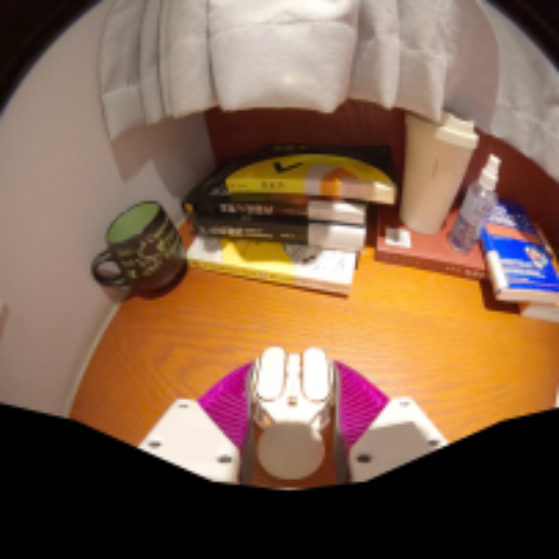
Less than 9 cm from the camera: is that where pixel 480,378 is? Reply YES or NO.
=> NO.
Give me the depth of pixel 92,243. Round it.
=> 23 cm.
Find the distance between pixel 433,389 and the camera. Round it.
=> 17 cm.
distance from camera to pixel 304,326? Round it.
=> 24 cm.
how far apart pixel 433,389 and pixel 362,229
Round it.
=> 18 cm.
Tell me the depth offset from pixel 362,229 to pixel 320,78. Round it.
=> -13 cm.
